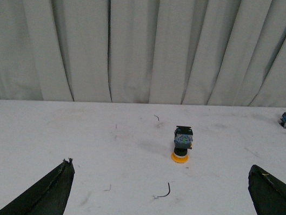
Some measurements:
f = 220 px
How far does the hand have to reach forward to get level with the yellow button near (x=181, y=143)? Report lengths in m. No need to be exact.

Approx. 0.28 metres.

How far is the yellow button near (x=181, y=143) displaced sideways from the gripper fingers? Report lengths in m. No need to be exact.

Right by 0.08 metres.

